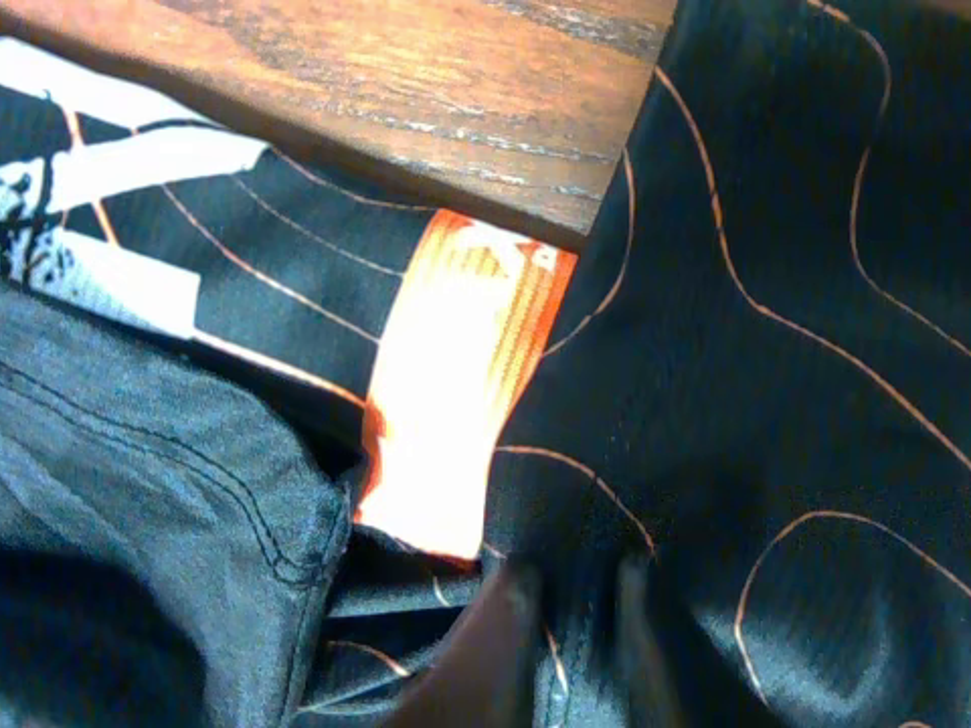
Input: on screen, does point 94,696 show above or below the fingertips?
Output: Point 94,696 appears below the fingertips in the 2D image.
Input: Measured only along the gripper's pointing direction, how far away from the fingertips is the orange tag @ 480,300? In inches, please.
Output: The orange tag @ 480,300: 1.0 inches.
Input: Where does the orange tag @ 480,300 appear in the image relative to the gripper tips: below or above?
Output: In the image, the orange tag @ 480,300 is above the gripper tips.
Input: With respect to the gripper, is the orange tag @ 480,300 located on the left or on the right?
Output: Left for the orange tag @ 480,300.
